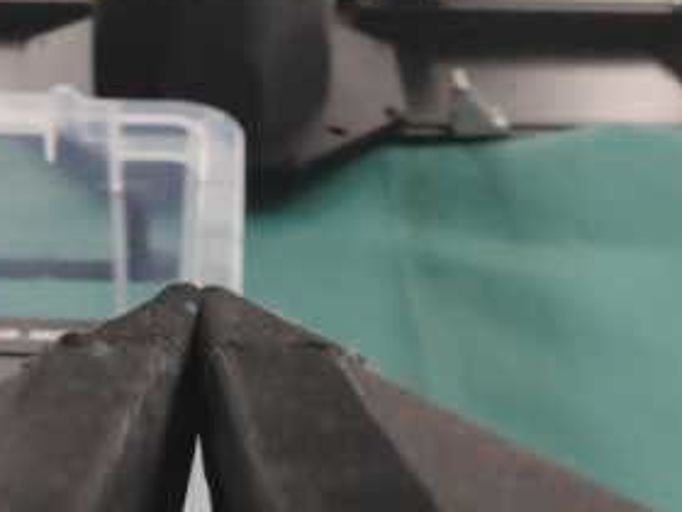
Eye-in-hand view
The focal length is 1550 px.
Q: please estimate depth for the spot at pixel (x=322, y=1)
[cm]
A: roughly 81.1 cm
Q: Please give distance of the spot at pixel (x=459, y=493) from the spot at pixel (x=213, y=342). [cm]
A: roughly 4.5 cm
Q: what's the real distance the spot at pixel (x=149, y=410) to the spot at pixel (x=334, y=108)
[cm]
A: roughly 73.4 cm
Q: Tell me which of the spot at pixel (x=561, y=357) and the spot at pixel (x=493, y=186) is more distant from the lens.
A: the spot at pixel (x=493, y=186)
